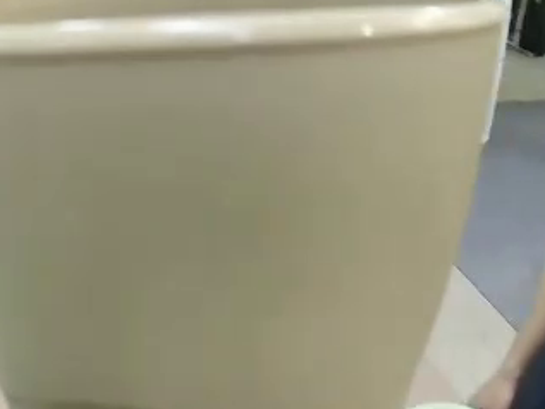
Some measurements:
Let me know the depth of the surface at (540, 126). I need it in inches. It's 143.1 inches away.
Which one is deeper in the image, the surface at (501, 337) or the surface at (330, 291)? The surface at (501, 337) is farther.
Where along the depth axis is the surface at (2, 329), counting from the camera, in inches? It's 2.6 inches away.
the surface at (538, 31) or the surface at (385, 392) nearer to camera I'd say the surface at (385, 392).
Next, the distance between the surface at (501, 337) and the surface at (52, 93). I need it in inches. Close to 81.8 inches.
